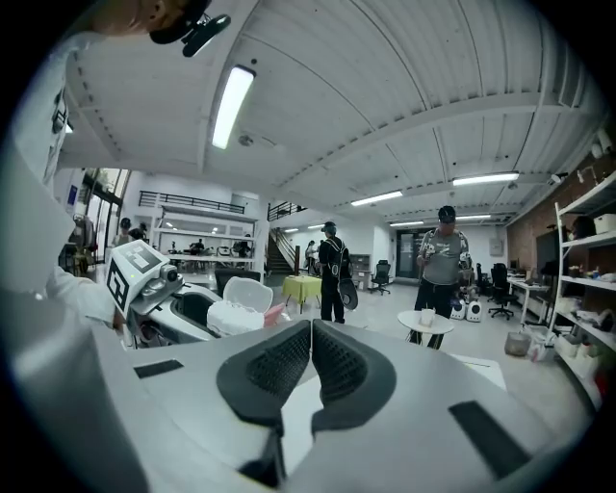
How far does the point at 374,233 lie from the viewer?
16.696 feet

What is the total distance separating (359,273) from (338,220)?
7.475 feet

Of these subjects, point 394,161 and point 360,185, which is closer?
point 394,161

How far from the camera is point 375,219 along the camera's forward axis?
16.811ft

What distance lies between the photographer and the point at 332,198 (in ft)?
14.931

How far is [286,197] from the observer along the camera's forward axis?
13.488ft

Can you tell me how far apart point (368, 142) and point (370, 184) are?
1714 mm

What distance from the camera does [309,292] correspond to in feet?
10.410

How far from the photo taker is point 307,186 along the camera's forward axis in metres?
3.814

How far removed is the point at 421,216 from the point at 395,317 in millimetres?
4026

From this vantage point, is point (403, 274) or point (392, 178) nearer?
point (392, 178)

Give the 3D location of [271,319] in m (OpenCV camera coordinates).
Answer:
(-0.248, 0.441, 0.840)

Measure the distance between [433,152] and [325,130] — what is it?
189.7 cm

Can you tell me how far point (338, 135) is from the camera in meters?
1.921

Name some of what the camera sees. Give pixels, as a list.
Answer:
- container [228,319]
- lid [249,293]

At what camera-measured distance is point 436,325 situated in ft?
2.945

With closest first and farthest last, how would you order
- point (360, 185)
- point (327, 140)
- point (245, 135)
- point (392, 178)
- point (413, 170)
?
point (245, 135) < point (327, 140) < point (413, 170) < point (392, 178) < point (360, 185)

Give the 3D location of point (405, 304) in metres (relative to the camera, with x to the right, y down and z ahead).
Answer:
(2.675, 1.595, 3.571)
